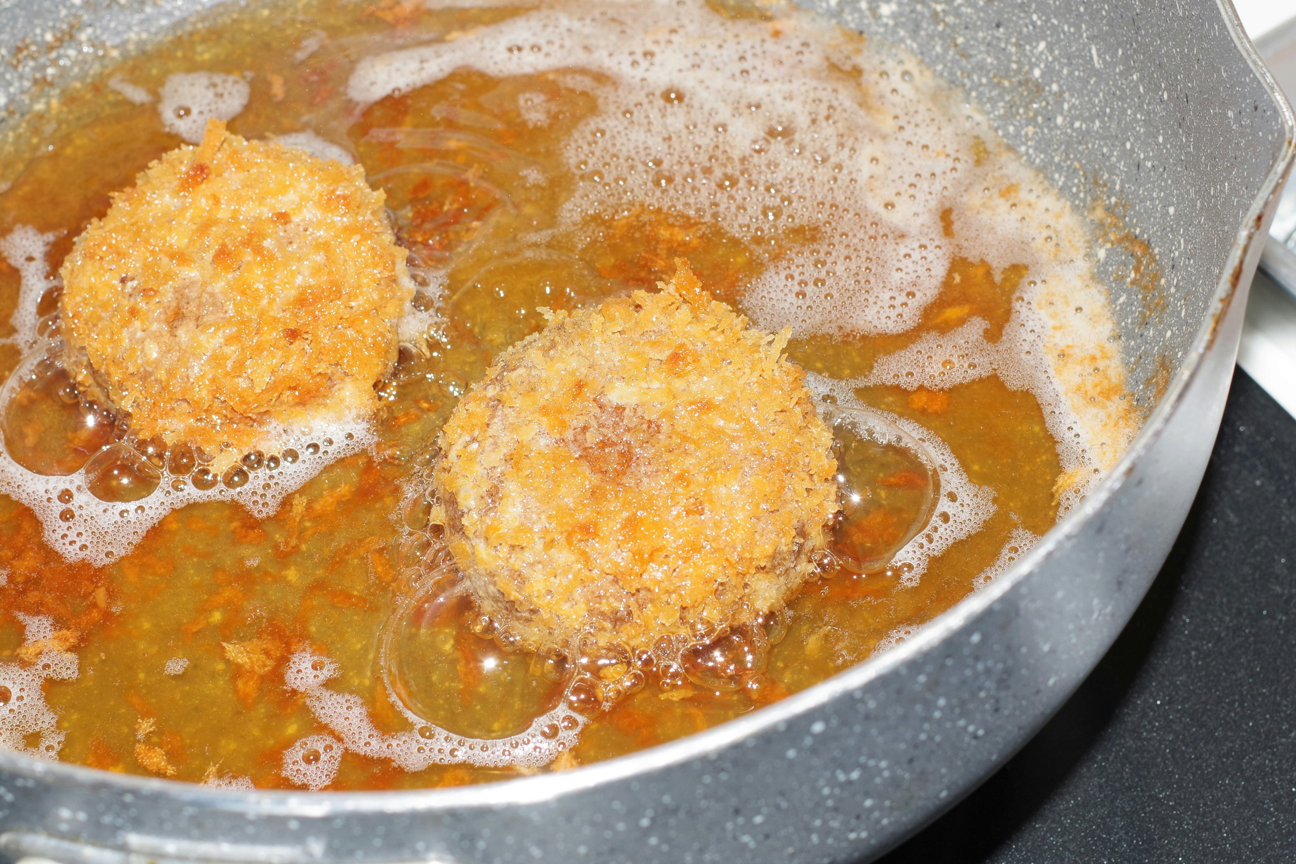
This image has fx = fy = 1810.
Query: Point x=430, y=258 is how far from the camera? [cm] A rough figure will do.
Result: Depth: 36cm.
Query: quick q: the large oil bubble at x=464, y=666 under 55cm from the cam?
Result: Yes.
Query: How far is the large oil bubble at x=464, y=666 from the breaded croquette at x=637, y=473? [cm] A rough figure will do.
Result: I get 5cm.
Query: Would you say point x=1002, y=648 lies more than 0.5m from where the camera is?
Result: No.
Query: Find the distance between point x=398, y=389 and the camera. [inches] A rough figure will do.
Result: 14in from the camera.
